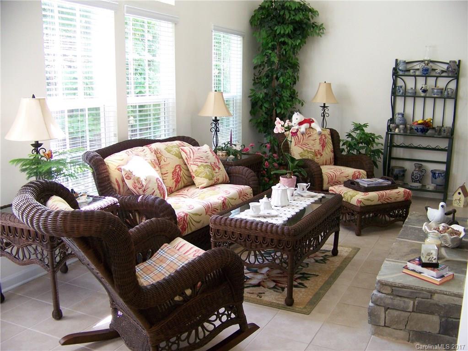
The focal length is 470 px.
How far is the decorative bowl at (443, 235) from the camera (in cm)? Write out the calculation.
Edges: (423, 230), (465, 233)
Physical size: about 30.4 cm
Size in pixels = sqrt((465 - 423)^2 + (233 - 230)^2) = 42 px
Depth = focal length * physical size / size in pixels = 470 * 30.4 / 42 = 340.2 cm
